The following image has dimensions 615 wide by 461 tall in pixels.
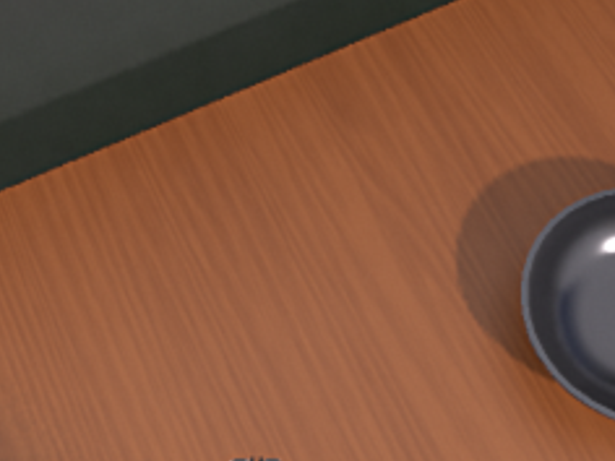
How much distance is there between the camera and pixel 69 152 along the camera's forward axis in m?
0.74

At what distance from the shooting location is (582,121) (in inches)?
23.11

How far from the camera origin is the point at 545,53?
607 millimetres

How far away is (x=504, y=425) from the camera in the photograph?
511 mm

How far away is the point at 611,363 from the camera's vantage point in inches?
20.51
